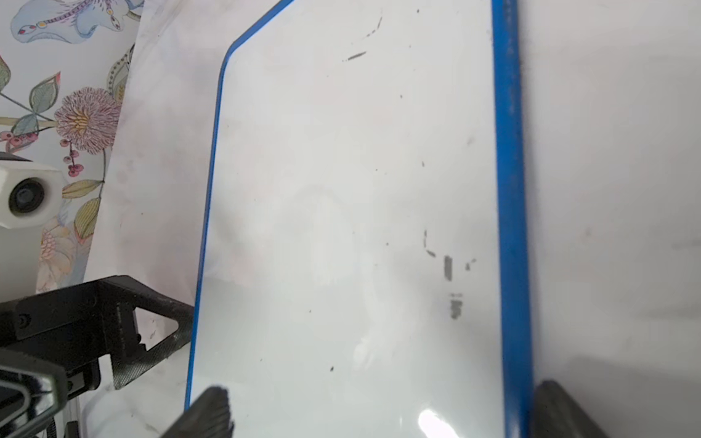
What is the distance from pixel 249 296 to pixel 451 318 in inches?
5.06

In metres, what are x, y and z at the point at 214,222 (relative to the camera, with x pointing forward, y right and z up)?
(0.268, -0.084, -0.001)

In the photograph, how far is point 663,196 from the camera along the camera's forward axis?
8.1cm

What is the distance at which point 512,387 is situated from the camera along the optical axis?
103 millimetres

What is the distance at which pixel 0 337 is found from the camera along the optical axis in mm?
231

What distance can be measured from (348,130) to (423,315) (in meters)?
0.076

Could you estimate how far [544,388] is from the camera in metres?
0.089

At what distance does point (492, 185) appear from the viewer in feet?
0.369

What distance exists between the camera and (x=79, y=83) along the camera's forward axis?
0.603m

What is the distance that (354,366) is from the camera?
150 mm

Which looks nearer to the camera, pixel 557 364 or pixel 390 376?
pixel 557 364

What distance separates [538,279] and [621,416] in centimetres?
3.1

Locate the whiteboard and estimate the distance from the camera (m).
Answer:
(357, 180), 0.159 m

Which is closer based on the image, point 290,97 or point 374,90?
point 374,90

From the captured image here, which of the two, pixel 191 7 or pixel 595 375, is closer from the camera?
pixel 595 375

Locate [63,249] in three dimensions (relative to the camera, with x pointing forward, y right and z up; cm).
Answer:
(67.0, -43.4, -4.0)

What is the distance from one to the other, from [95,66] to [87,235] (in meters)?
0.244

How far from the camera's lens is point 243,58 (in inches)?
10.46
